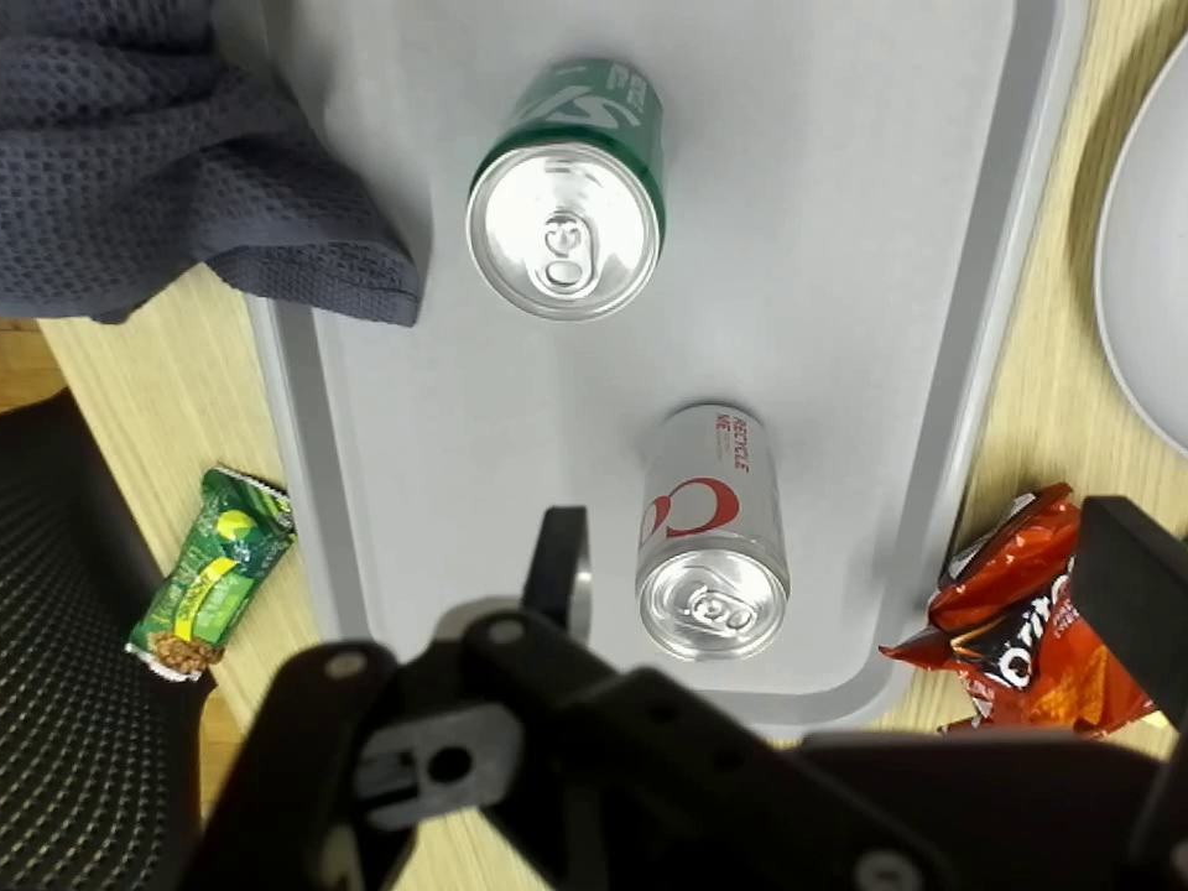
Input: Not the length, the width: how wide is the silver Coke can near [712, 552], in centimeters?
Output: around 5.2 centimeters
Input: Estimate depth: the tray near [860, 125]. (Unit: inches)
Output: around 13.2 inches
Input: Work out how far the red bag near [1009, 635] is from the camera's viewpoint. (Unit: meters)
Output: around 0.379 meters
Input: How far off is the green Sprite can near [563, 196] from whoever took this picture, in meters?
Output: around 0.246 meters
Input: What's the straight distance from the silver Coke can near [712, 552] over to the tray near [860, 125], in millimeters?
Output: around 167 millimeters
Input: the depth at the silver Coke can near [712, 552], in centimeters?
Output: around 31.3 centimeters
